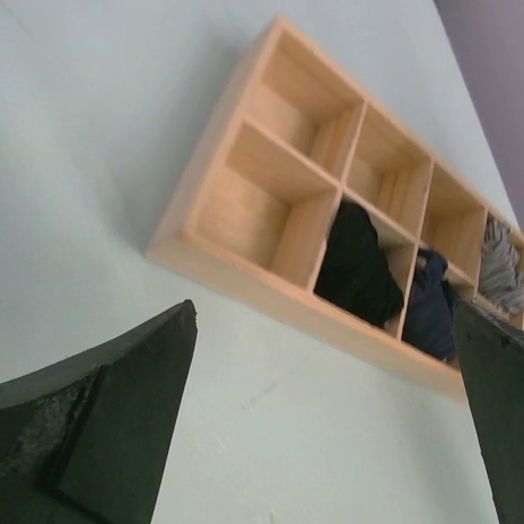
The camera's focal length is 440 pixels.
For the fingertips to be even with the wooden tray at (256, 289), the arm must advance 2.3 in.
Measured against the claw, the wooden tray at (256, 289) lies left.
